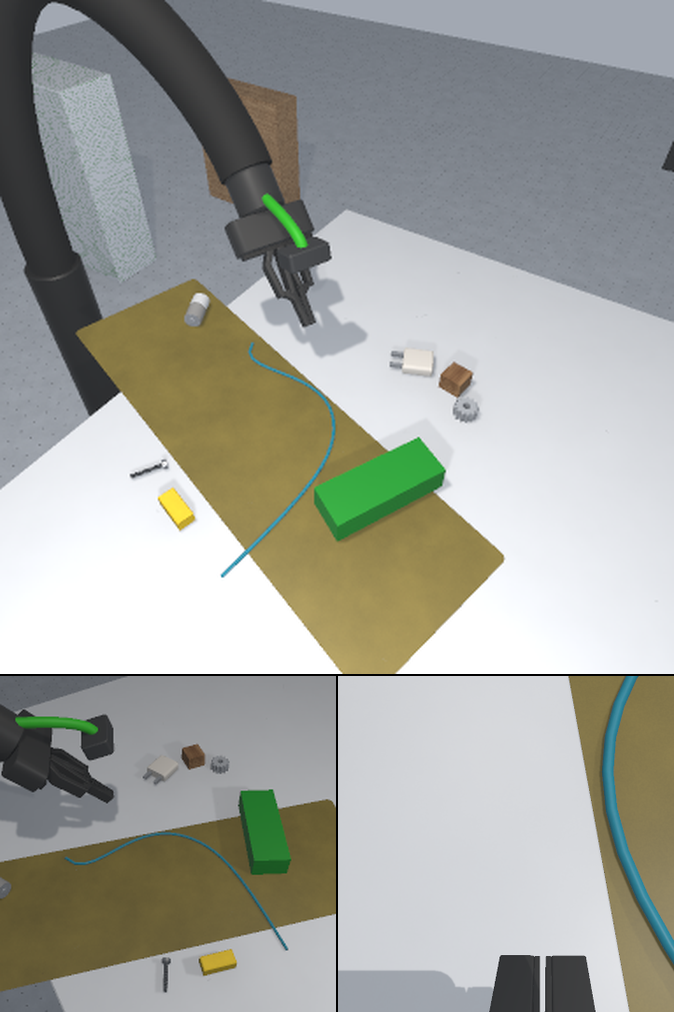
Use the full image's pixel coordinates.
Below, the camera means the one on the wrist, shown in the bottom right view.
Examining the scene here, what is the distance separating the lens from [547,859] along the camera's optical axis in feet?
0.566

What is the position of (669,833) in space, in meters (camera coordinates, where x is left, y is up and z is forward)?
(-0.055, 0.004, 0.172)

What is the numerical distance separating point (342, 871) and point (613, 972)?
9.4 centimetres

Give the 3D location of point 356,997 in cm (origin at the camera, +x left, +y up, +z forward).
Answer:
(4.6, -4.7, 16.5)

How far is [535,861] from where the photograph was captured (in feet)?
0.567

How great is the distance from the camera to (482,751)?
186mm

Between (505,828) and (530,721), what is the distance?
1.63 inches

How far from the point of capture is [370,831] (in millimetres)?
180

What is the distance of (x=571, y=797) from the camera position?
0.584 ft

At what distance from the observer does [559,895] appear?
169 mm

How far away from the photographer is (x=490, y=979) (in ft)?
0.535

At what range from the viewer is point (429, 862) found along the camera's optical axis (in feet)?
0.576

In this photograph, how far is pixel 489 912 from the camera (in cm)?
16.9

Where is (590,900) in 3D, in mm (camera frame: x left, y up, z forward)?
(-27, -18, 168)

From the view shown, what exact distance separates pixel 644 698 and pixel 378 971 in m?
0.131
